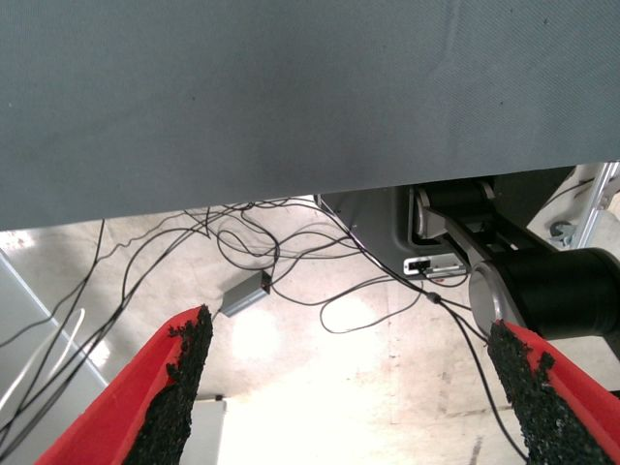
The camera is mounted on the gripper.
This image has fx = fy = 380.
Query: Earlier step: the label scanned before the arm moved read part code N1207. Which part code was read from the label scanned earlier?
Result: N1207
Query: What's the camera depth reading for point <237, 365> in cm? A rough figure will do. Format: JSON
Result: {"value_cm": 182}
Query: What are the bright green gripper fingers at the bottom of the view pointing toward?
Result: The fingers are red and black, not green.
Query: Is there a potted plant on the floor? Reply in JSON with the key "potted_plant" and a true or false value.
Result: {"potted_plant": false}
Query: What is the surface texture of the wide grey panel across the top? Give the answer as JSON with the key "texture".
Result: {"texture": "fine woven, fabric-like"}
